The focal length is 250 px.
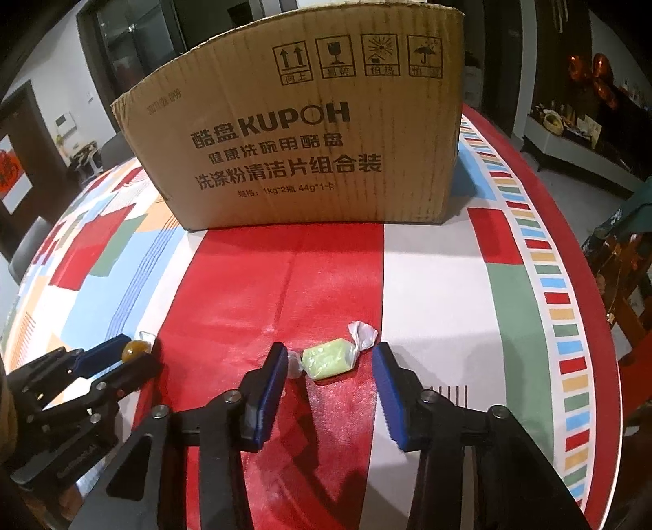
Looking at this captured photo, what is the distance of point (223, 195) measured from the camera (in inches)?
6.79

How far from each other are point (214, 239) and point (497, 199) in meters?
0.26

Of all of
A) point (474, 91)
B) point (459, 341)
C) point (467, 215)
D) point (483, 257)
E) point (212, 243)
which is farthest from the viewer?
point (474, 91)

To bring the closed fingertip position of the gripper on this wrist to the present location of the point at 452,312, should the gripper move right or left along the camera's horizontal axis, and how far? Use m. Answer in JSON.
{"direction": "right", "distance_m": 0.071}

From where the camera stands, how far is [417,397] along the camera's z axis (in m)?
0.08

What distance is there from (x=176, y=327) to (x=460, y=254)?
0.683 feet

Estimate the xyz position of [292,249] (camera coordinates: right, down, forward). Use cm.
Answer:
(-2.7, -2.3, 18.0)

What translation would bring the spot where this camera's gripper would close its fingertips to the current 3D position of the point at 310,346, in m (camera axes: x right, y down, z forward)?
(-0.012, 0.000, 0.007)

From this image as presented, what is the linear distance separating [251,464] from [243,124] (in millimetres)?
189

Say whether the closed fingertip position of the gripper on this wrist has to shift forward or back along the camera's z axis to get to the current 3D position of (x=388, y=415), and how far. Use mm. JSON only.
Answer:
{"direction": "back", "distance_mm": 48}

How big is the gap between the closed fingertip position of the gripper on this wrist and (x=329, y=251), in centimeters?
7.2

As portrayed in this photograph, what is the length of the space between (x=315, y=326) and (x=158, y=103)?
0.582 ft

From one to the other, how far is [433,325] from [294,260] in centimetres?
10.1

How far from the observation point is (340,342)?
0.12 meters

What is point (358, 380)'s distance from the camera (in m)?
0.12

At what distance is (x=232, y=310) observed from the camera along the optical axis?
0.517 ft

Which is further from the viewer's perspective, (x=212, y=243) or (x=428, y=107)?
(x=212, y=243)

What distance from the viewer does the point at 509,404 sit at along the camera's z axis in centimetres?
9.6

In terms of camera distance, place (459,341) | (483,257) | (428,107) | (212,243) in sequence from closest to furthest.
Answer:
1. (428,107)
2. (459,341)
3. (483,257)
4. (212,243)

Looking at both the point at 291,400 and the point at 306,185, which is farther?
the point at 306,185

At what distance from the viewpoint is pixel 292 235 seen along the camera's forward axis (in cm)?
18.9

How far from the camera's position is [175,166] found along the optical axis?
148 millimetres

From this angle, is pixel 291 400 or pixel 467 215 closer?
pixel 291 400

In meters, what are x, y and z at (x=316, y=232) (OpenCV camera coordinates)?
(-0.010, -0.037, 0.187)

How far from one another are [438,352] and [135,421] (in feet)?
0.67

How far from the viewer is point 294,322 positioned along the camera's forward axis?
5.76 inches

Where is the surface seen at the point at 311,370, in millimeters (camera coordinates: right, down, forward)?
(-9, 45, 119)
